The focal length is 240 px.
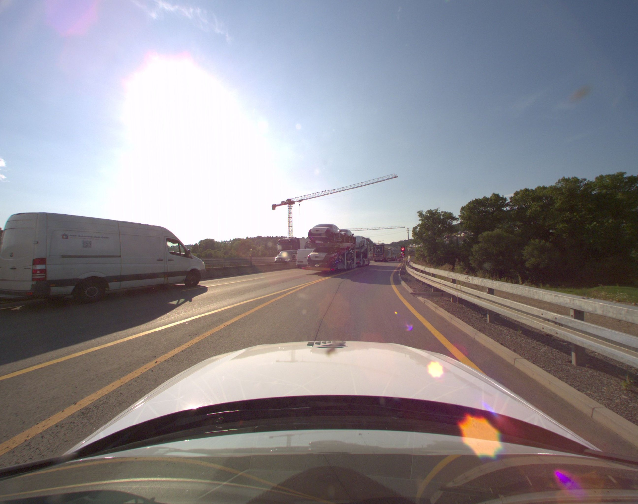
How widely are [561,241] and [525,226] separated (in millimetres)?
10520

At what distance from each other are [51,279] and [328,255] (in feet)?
43.5

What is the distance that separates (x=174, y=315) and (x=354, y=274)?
1280cm

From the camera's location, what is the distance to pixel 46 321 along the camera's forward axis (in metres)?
5.32

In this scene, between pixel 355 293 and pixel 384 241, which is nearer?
pixel 355 293

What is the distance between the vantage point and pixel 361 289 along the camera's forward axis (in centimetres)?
1010

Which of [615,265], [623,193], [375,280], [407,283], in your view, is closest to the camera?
[407,283]

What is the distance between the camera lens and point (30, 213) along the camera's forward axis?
20.0ft

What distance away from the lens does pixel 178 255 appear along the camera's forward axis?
9903mm

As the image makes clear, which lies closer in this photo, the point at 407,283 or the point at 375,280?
the point at 407,283

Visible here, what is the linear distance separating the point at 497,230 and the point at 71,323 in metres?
95.7

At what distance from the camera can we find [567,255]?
70249 mm

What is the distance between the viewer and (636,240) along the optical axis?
6380 centimetres

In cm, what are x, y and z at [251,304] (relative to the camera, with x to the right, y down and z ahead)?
(-208, 153, 692)

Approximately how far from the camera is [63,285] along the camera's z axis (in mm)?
6565

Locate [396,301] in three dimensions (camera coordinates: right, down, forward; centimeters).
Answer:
(227, 156, 739)

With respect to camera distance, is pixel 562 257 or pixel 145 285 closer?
pixel 145 285

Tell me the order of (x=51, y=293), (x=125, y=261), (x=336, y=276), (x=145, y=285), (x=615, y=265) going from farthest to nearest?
(x=615, y=265), (x=336, y=276), (x=145, y=285), (x=125, y=261), (x=51, y=293)

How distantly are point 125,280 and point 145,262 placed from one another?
34.5 inches

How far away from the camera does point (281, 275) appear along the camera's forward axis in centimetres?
1593

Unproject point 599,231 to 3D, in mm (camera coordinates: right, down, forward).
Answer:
(73043, -4995, 63035)

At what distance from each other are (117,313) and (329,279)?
9.36 m

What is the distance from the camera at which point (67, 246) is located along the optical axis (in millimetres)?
6690
